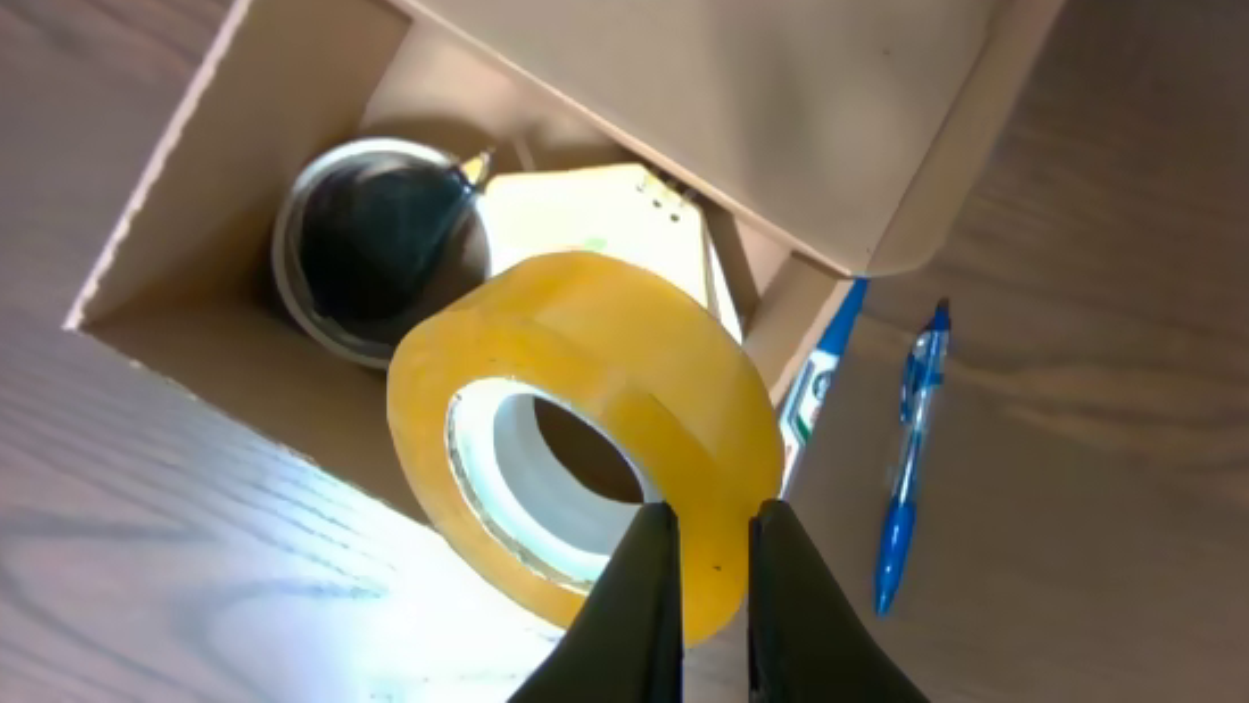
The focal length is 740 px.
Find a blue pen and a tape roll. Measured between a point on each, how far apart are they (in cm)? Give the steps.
Blue pen: pixel (931, 346), depth ≈ 31.9 cm
Tape roll: pixel (576, 340), depth ≈ 9.2 cm
Difference across the image ≈ 11.4 cm
Depth difference = 31.9 - 9.2 = 22.7 cm
Total distance = sqrt(difference across the image^2 + depth difference^2) = sqrt(11.4^2 + 22.7^2) = 25.4 cm
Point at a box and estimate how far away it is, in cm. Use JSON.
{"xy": [774, 39], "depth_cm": 22.1}
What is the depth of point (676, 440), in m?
0.093
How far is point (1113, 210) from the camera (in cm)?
31.8
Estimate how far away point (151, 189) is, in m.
0.205
